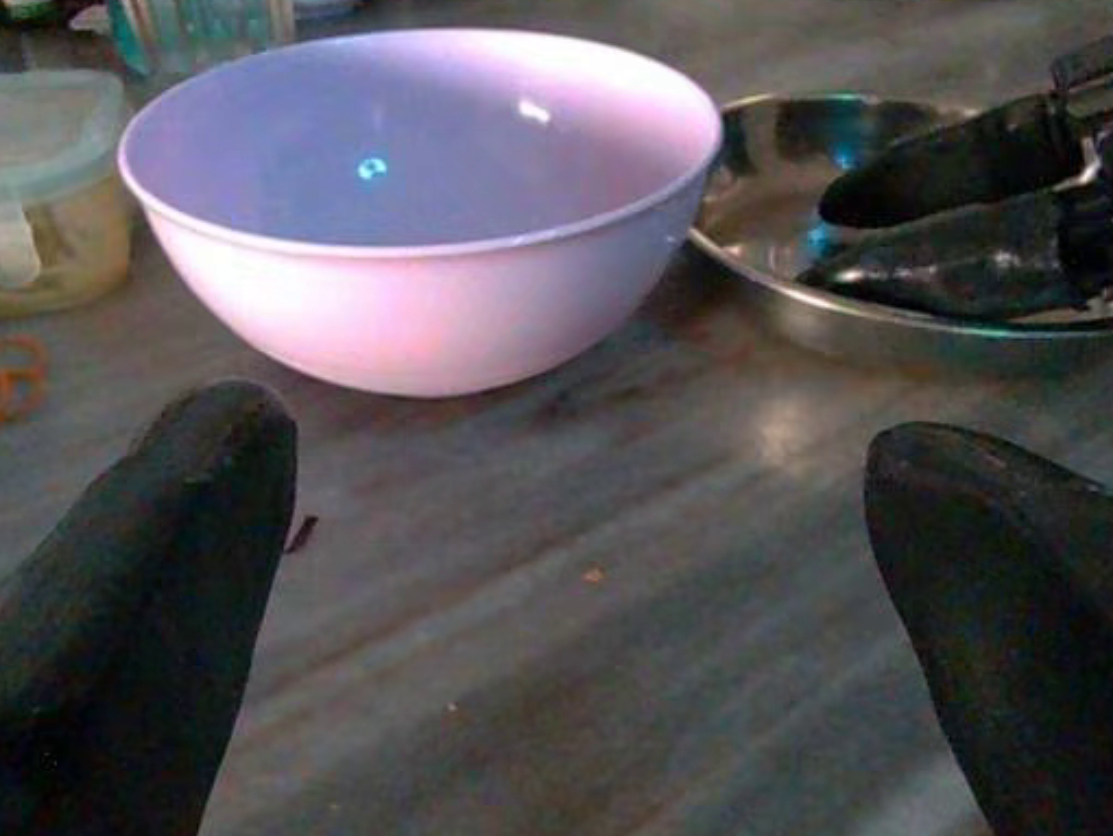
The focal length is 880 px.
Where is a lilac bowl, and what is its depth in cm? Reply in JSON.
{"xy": [413, 190], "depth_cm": 27.0}
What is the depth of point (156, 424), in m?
0.08
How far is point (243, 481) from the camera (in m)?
0.08
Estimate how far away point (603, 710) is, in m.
0.16
